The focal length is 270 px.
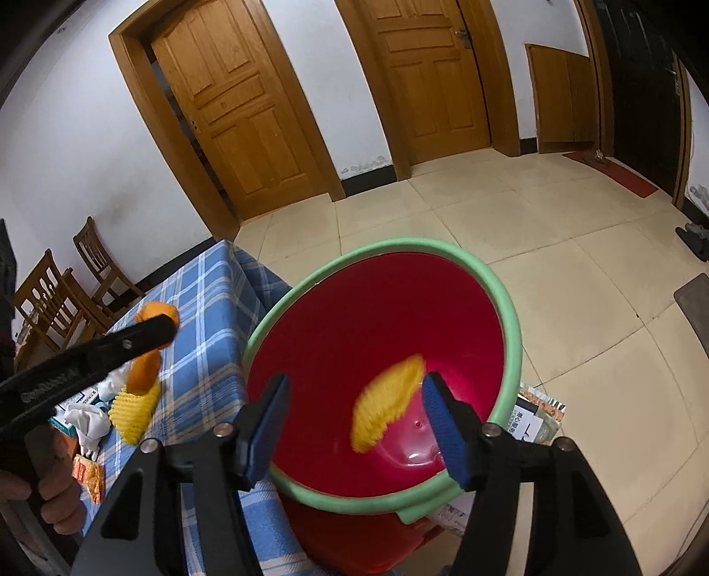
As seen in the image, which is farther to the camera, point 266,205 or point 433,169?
point 266,205

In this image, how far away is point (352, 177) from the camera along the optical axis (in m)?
1.594

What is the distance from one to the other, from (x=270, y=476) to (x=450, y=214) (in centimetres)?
132.8

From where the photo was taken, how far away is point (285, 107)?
4.463ft

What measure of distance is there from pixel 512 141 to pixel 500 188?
63.6cm

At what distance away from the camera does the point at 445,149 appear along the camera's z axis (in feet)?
5.585

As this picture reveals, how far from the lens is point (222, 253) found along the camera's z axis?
1.218 ft

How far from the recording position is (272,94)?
1.287 meters

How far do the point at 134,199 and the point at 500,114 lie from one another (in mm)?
2702

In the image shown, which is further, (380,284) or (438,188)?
(438,188)

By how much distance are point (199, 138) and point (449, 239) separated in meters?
1.874

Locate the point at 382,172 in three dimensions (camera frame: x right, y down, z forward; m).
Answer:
(0.175, -0.871, 1.588)

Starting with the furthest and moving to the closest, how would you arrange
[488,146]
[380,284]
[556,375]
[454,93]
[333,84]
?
[488,146]
[454,93]
[333,84]
[556,375]
[380,284]

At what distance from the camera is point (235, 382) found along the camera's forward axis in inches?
7.54

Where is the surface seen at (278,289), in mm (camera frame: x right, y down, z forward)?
(-148, -35, 508)

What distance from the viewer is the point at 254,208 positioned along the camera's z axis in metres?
1.956

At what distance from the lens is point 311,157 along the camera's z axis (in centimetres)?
164.4

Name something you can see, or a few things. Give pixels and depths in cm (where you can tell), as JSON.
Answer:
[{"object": "orange wrapper", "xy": [89, 476]}, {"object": "yellow foam net", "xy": [386, 403]}, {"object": "bin", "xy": [443, 246], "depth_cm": 22.7}]
